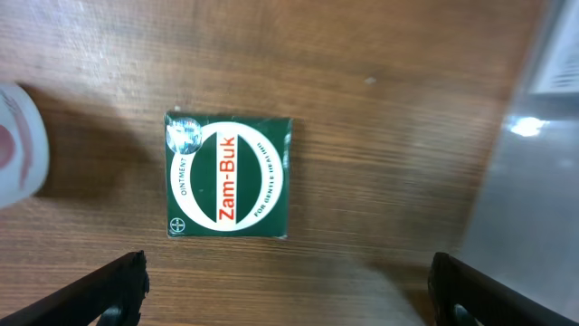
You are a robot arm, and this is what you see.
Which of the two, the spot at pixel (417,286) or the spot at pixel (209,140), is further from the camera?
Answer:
spot at pixel (417,286)
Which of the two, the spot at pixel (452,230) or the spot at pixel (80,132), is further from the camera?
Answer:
spot at pixel (452,230)
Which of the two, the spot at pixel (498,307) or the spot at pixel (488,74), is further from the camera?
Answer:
spot at pixel (488,74)
